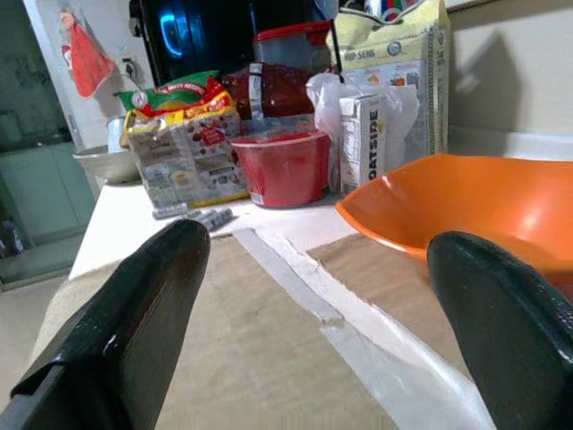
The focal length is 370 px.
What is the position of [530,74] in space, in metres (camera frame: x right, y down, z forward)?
(0.305, -0.177, 0.454)

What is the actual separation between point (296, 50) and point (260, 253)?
1.201ft

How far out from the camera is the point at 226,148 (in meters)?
0.47

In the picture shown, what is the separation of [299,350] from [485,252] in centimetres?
15.2

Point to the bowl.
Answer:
(475, 202)

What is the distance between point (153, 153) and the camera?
1.501ft

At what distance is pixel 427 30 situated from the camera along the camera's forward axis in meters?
0.44

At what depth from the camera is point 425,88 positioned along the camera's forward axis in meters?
0.46

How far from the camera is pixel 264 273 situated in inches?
11.80

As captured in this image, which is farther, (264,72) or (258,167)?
(264,72)

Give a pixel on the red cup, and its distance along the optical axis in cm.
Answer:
(283,167), 41.5 cm

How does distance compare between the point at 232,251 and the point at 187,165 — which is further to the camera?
the point at 187,165

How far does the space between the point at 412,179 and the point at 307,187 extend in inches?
5.62

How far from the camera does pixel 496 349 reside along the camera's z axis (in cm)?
7.4

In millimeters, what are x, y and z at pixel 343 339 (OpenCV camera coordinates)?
(32, 73, 214)

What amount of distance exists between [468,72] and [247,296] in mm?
483

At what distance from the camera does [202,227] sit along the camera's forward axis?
10.0cm

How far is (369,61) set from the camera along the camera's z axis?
0.48 metres

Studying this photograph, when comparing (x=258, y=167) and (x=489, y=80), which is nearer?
(x=258, y=167)
